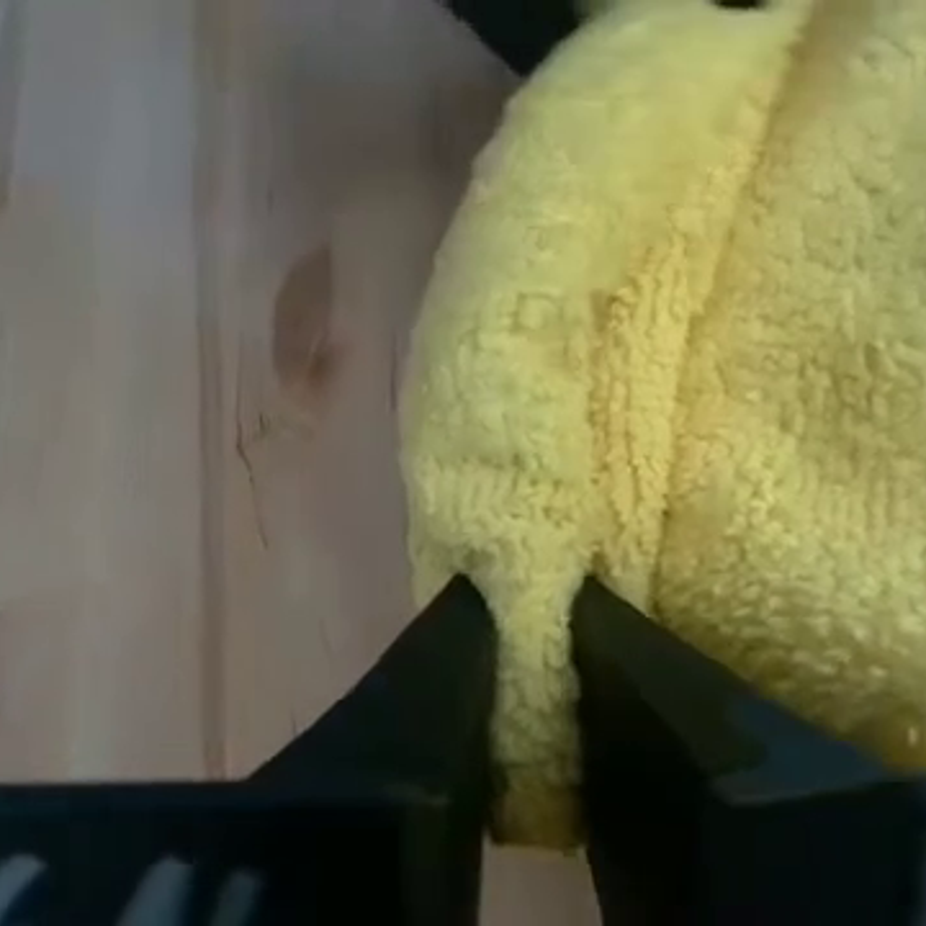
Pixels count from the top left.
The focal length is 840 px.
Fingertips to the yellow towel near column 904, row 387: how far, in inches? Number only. 2.1
